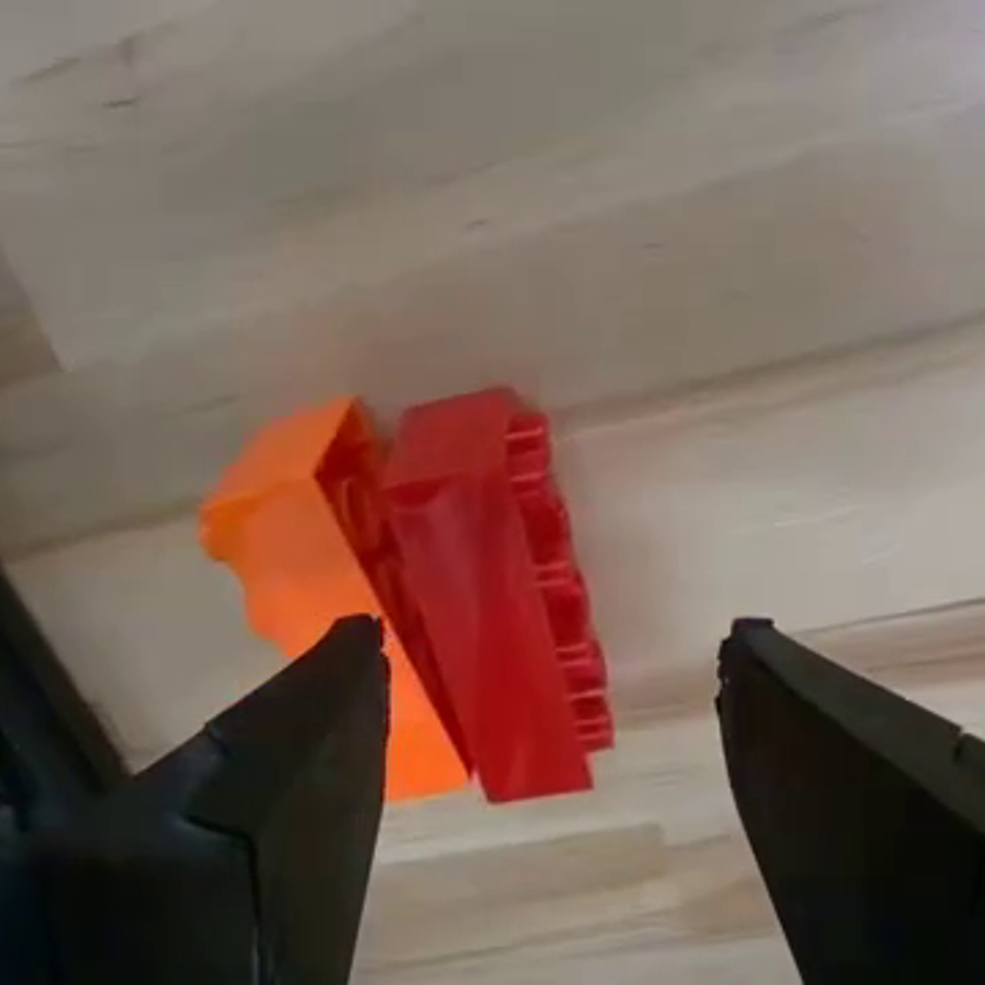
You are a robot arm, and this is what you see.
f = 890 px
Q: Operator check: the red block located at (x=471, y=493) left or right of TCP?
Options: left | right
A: left
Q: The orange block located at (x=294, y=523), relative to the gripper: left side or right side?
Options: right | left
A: left
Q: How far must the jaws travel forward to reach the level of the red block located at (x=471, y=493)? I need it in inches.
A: 0.7 inches
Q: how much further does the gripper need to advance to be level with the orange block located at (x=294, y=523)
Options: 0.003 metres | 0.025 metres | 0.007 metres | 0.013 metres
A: 0.025 metres
